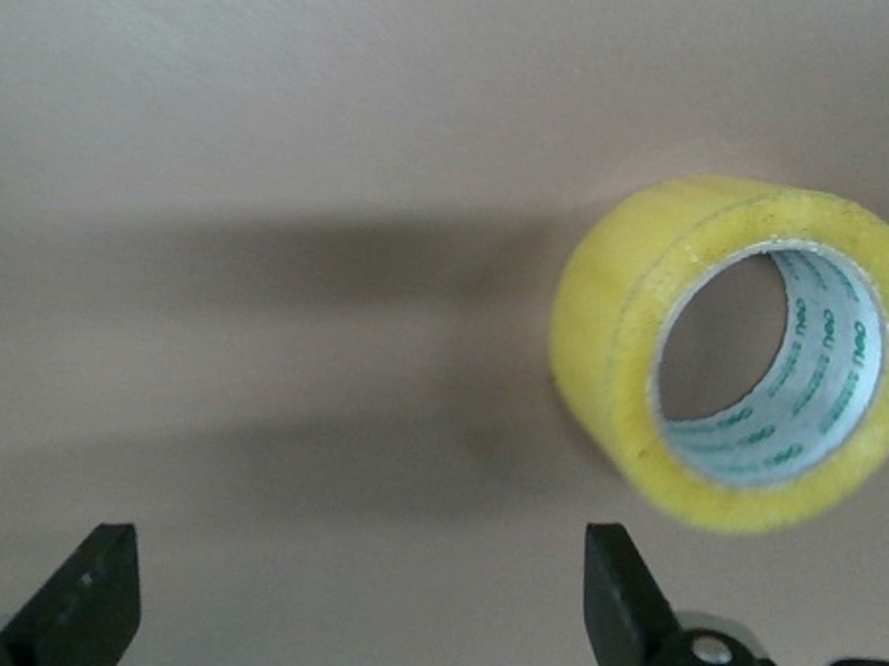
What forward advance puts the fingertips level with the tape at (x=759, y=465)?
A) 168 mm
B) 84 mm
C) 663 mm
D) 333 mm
B
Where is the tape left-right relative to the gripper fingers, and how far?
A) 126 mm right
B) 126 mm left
A
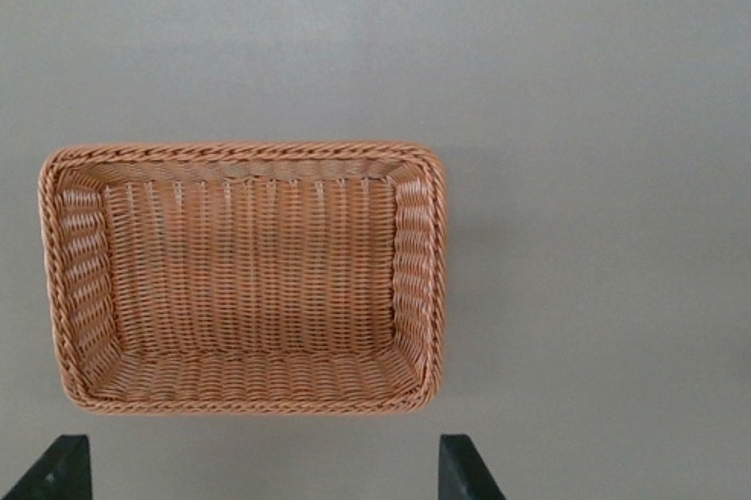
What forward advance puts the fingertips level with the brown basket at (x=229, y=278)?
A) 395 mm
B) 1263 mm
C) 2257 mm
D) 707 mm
A
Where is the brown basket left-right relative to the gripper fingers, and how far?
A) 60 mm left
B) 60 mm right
A
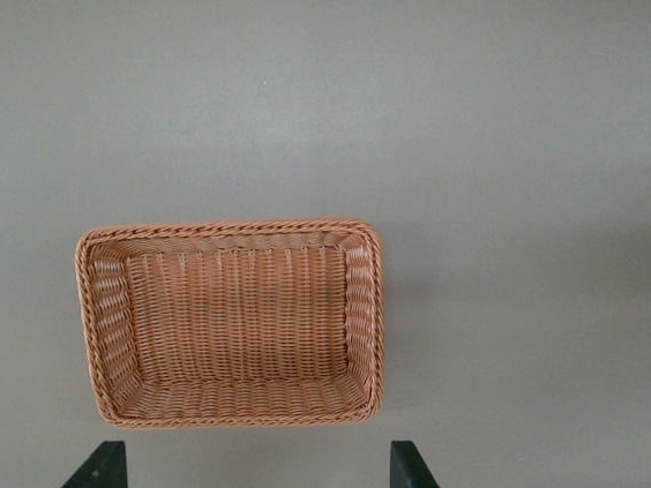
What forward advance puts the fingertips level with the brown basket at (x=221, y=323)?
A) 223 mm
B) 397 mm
B
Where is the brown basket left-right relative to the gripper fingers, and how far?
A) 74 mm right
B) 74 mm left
B
